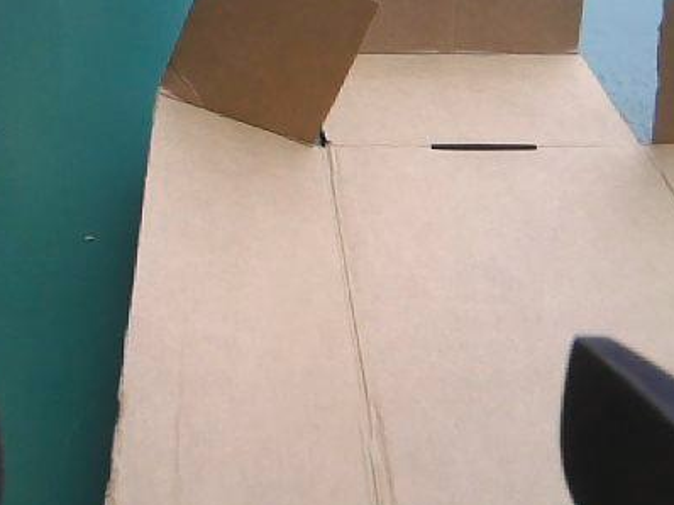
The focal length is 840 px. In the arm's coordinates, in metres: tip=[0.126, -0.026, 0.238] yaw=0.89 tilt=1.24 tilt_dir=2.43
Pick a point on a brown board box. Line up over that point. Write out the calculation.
Brown board box: pixel (361, 305)
Where the gripper would land: below the image
Error right in the image ≈ 0.053 m
Error up in the image ≈ 0.178 m
Image right, in the arm's axes = (cos(yaw), sin(yaw)) = (cos(0.89), sin(0.89)) = (0.629, 0.777)
Image up, in the arm's axes = (-sin(yaw), cos(yaw)) = (-0.777, 0.629)
Move = error right × image right + error up × image up = 0.053 × (0.629, 0.777) + 0.178 × (-0.777, 0.629) = (-0.105, 0.153) m
New position = tip + move = (0.126, -0.026) + (-0.105, 0.153) = (0.021, 0.127) m
Distance to move = √((-0.105)² + 0.153²) = 0.186 m
Already lined up (within 0.02 m)? 0.186 ≥ 0.02, so no
